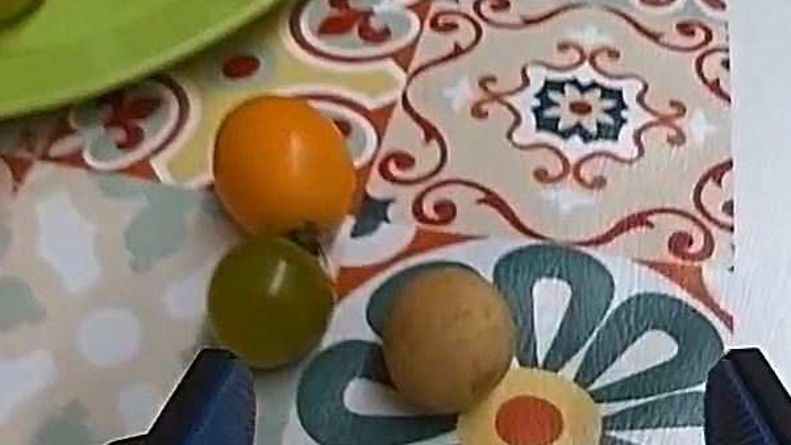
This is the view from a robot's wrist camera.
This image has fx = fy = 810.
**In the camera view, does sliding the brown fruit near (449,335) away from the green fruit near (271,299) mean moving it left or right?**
right

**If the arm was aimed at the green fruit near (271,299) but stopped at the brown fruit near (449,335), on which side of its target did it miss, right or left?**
right

